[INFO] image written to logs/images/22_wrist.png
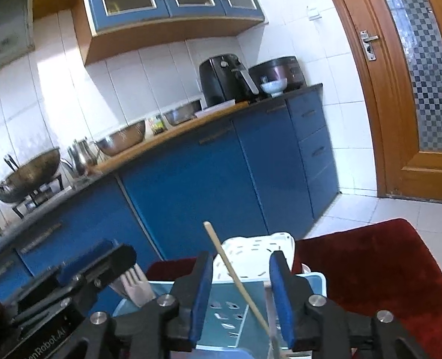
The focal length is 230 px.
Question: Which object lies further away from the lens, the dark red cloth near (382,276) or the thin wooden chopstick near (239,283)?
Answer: Between the dark red cloth near (382,276) and the thin wooden chopstick near (239,283), the more distant from the lens is the dark red cloth.

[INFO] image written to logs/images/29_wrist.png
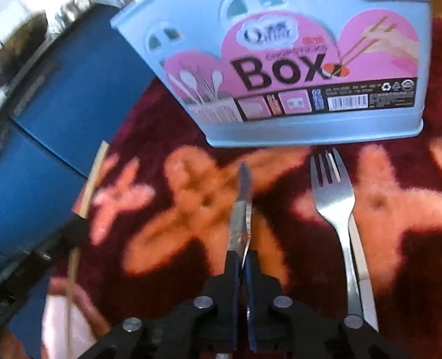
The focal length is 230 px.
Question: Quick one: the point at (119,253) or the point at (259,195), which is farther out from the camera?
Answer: Of the point at (259,195) and the point at (119,253), the one with the larger depth is the point at (119,253).

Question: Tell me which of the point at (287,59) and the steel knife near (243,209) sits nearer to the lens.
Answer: In the comparison between the point at (287,59) and the steel knife near (243,209), the closer to the camera is the point at (287,59).

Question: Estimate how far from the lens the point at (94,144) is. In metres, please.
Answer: Relative to the camera, the point at (94,144) sits at a depth of 0.564 m.

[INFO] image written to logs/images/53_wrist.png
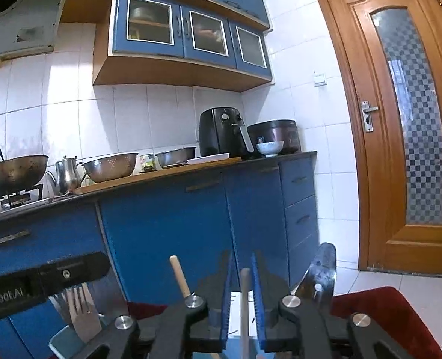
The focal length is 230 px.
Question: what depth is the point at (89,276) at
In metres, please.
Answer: The z-distance from the camera to the point at (89,276) is 0.131 m.

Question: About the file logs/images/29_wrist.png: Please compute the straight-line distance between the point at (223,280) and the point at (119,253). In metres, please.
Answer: A string stretched from the point at (223,280) to the point at (119,253) would measure 0.129 m.

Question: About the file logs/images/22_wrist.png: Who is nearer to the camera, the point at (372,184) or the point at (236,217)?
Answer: Of the point at (372,184) and the point at (236,217), the lower depth value goes to the point at (236,217).

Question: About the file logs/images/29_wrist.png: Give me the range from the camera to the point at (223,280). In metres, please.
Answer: The depth of the point at (223,280) is 0.092 m.

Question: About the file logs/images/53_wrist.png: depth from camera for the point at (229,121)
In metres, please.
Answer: The point at (229,121) lies at roughly 1.153 m from the camera.

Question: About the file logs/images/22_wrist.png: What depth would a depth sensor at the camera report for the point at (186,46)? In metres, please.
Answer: The camera depth at the point at (186,46) is 1.274 m.

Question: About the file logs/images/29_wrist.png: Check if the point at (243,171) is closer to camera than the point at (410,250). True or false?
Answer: false

